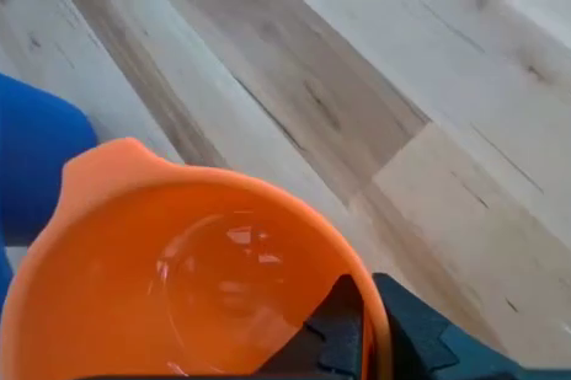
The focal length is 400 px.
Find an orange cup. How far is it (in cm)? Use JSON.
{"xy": [183, 265], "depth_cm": 11.9}
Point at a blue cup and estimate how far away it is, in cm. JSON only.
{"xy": [9, 130], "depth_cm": 16.0}
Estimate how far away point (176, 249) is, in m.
0.116
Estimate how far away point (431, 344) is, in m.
0.067
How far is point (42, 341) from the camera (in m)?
0.091
